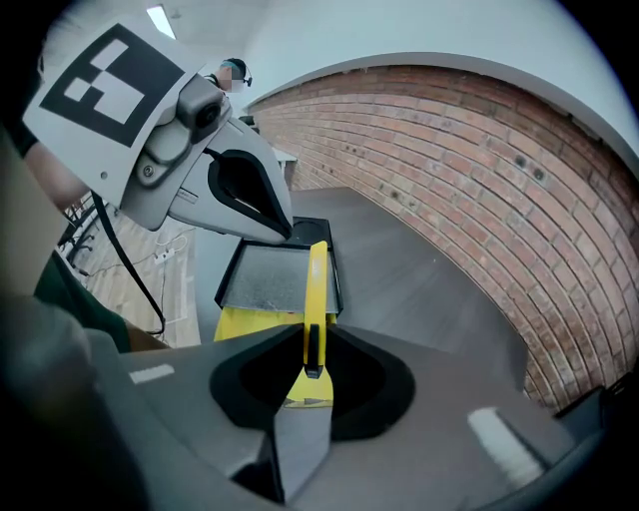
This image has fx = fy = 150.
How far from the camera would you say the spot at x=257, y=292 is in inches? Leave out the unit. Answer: 9.6
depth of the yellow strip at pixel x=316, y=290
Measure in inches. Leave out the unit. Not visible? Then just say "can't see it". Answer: 4.9
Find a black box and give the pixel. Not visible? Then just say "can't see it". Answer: x=269, y=279
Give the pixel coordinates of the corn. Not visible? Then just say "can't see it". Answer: can't see it
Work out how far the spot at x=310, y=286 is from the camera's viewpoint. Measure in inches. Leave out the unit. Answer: 4.9
